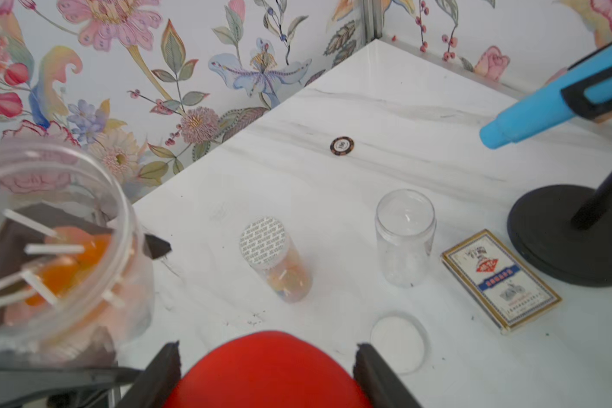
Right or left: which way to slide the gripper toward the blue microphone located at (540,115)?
Right
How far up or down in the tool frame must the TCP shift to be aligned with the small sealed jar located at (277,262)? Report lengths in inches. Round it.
4 in down
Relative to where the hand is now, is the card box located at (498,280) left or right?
Right
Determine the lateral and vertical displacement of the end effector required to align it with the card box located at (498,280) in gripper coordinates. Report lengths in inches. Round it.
10 in right, then 5 in down
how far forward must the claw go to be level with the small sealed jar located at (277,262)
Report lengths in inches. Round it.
7 in
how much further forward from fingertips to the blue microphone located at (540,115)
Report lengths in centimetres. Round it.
18 cm
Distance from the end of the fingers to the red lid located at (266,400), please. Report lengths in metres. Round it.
0.02 m
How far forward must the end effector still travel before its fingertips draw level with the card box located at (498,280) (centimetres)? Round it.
18 cm
